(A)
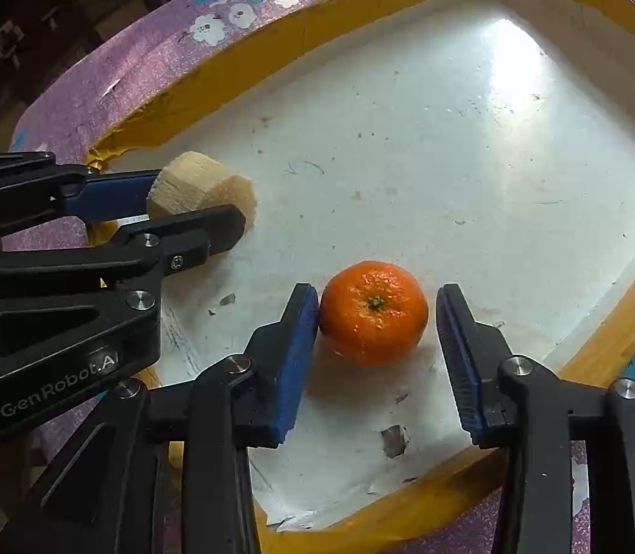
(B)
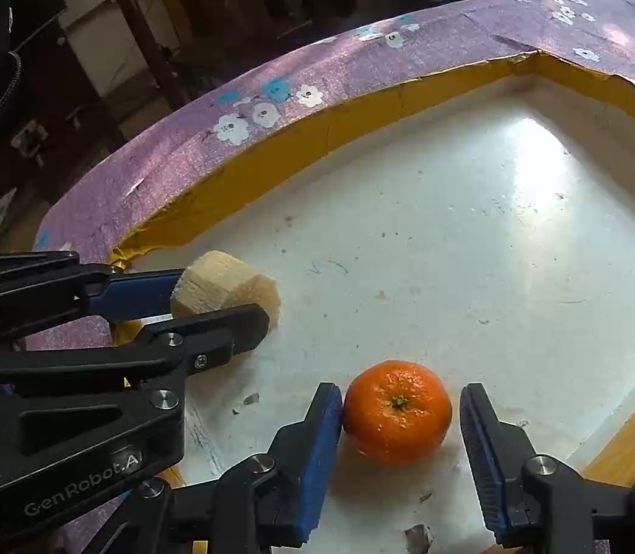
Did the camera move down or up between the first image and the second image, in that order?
up
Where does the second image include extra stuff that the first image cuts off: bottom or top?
top
